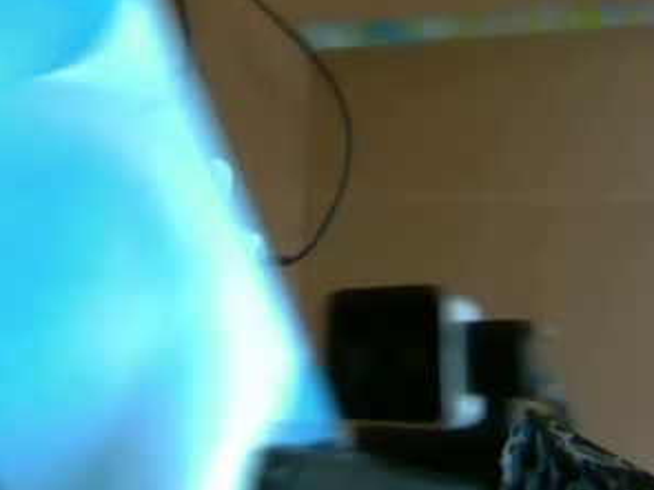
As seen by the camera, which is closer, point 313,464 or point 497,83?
point 313,464

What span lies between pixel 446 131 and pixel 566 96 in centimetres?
14.2

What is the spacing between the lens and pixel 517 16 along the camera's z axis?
3.048ft

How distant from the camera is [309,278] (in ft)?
3.19

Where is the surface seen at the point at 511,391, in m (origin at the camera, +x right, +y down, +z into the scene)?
(0.050, 0.041, 0.221)

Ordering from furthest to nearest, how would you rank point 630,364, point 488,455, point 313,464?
point 630,364
point 488,455
point 313,464

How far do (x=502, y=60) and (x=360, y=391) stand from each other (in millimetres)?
801

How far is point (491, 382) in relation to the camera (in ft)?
0.73

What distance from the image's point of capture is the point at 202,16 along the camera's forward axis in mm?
609

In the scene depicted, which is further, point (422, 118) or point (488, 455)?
point (422, 118)

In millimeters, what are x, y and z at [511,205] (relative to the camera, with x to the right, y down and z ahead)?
(216, -50, 935)

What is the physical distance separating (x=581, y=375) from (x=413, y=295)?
0.72m

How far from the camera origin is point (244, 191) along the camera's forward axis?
72.7 centimetres

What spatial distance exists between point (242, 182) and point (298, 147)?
22.6 centimetres

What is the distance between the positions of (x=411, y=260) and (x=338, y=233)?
3.88 inches

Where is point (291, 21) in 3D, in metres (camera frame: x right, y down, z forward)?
(-0.046, -0.285, 0.913)

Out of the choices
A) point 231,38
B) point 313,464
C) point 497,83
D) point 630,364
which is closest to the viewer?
point 313,464

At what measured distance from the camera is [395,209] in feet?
3.15

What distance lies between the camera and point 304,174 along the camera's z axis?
0.97 m

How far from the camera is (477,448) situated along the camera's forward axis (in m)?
0.22

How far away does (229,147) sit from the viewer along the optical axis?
0.68 meters

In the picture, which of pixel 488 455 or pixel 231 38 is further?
pixel 231 38

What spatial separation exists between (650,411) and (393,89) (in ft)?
1.56
